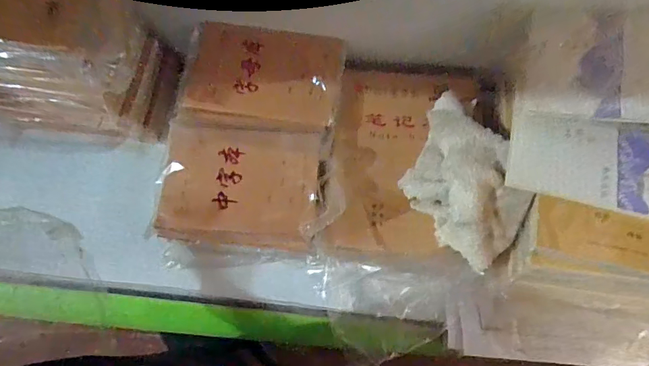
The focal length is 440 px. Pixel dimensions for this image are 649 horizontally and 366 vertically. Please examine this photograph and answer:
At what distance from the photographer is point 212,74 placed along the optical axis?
0.57 meters

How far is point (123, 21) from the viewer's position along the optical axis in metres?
0.55

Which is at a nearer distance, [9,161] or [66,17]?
[66,17]

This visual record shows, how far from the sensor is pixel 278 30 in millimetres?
576

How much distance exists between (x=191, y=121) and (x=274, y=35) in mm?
156

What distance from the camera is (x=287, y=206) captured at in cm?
52.2

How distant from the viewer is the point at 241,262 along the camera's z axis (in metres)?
0.53

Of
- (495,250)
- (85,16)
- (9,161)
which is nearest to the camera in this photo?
(495,250)

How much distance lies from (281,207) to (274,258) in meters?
0.06

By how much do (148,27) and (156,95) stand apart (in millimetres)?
90

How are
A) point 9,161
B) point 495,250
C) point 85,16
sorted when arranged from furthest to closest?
point 9,161
point 85,16
point 495,250

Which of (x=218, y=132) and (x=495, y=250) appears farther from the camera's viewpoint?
(x=218, y=132)

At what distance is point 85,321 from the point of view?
429mm

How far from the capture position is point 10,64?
0.47 meters

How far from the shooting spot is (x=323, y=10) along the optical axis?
22.96 inches

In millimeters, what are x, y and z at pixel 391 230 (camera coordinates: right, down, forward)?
(79, 56, 515)

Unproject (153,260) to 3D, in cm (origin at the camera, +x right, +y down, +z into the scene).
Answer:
(-20.7, 9.4, 53.0)

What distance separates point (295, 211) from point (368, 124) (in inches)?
5.94

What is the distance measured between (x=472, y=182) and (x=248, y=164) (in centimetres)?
26.4

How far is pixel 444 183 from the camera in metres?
0.46

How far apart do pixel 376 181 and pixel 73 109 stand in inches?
15.57

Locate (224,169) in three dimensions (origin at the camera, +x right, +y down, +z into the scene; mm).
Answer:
(-122, -17, 536)

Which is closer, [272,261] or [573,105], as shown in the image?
[573,105]
